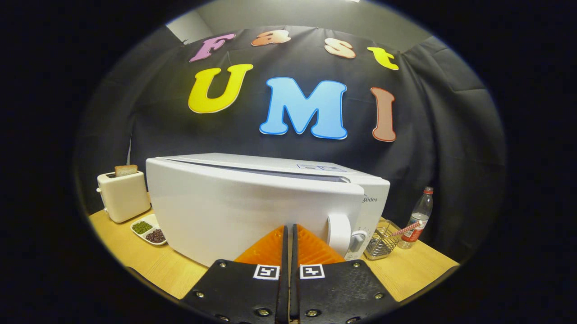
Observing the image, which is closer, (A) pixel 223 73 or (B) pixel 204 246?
(B) pixel 204 246

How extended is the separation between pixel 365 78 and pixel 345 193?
71.1 cm

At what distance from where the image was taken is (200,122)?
515mm

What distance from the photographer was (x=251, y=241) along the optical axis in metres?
0.142

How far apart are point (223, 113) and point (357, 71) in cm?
65.3

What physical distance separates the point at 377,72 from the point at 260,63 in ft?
1.956

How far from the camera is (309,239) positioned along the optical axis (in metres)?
0.111

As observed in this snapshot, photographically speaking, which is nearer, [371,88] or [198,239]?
[198,239]

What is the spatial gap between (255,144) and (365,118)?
459 millimetres

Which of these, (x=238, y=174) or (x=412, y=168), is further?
(x=412, y=168)

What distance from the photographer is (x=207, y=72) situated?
0.494 m

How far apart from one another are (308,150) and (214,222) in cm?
44.4

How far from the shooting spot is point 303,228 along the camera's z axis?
0.426ft

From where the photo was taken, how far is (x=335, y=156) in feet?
1.766

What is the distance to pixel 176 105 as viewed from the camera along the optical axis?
0.495m

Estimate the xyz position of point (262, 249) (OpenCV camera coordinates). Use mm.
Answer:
(-23, 70, 93)

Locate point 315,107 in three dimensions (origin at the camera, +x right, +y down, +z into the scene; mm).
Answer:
(90, -265, 515)

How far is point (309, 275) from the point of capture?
58 mm

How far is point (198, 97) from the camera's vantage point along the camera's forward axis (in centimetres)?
50.2

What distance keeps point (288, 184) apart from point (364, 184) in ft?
0.324

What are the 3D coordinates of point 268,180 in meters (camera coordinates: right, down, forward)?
(-0.022, 0.013, 0.135)
